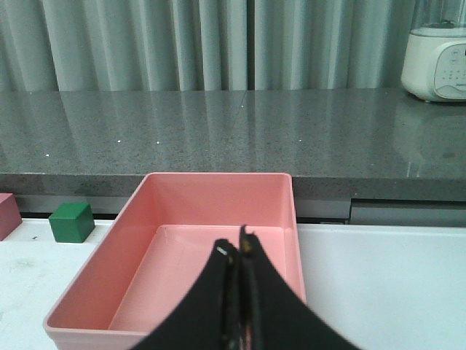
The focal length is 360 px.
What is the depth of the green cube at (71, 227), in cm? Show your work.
Actual size ≈ 6.6 cm
Endpoints: (71, 203), (71, 242)
Apparent size = 242 - 203 = 39 px
Depth = focal length · actual size / apparent size = 360 · 6.6 / 39 = 60.9 cm
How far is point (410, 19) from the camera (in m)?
1.077
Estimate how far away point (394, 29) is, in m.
1.081
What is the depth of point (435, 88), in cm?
89.3
